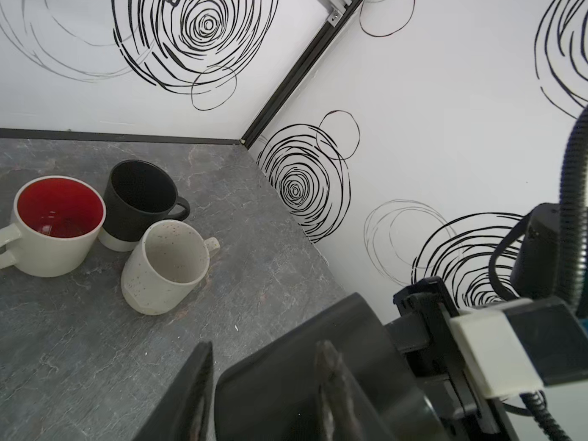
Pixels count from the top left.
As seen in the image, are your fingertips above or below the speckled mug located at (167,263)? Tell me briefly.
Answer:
The fingertips appear below the speckled mug located at (167,263) in the image.
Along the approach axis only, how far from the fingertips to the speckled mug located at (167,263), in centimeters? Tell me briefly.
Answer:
Close to 27 cm.
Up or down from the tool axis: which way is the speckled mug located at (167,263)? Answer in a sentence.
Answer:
In the gripper's frame, pointing straight at the speckled mug located at (167,263) requires the gripper to move down.
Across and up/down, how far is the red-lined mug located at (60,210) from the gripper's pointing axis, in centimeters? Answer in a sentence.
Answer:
The alignment correction needed for the red-lined mug located at (60,210) in gripper coordinates is 25 cm left and 9 cm down.
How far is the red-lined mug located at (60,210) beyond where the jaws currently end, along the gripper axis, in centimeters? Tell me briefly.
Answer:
25 cm or so.
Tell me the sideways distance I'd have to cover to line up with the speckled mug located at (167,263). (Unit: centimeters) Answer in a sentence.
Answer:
It's 14 cm left.
